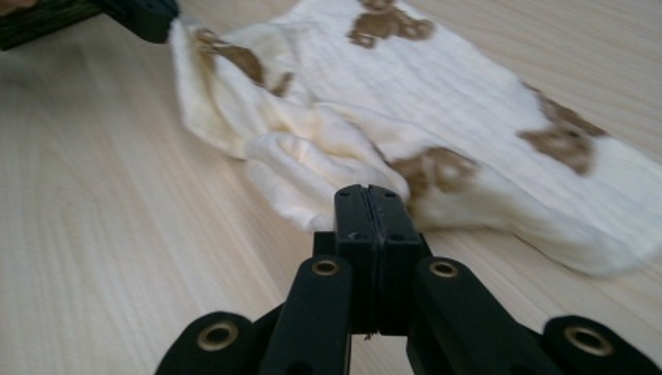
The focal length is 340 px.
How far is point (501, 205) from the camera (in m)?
0.147
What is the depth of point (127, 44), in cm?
27.7
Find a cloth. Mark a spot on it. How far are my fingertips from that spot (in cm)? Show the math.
Where the fingertips would meet: pixel (357, 207), depth ≈ 11.2 cm
Cloth: pixel (341, 94), depth ≈ 22.3 cm
Ahead = object depth − fingertip depth = 22.3 − 11.2 = 11.1 cm
Right of the fingertips ≈ -0.2 cm
Down from the fingertips ≈ -6.7 cm
Distance = √(ahead² + right² + down²) = √(11.1² + (-0.2)² + (-6.7)²) = 13.0 cm
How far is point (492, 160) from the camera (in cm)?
18.5
